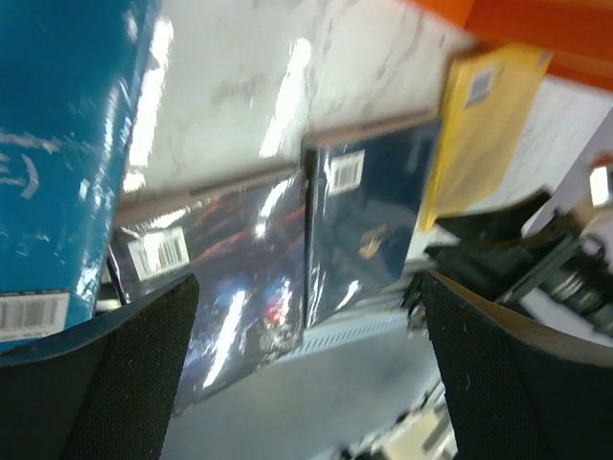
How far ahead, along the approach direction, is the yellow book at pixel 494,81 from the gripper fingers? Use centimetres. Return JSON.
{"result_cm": 25.9}
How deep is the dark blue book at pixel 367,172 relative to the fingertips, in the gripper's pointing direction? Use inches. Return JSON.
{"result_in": 6.6}
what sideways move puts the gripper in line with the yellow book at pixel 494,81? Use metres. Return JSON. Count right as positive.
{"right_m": 0.178}
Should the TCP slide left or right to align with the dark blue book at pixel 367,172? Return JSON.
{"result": "right"}
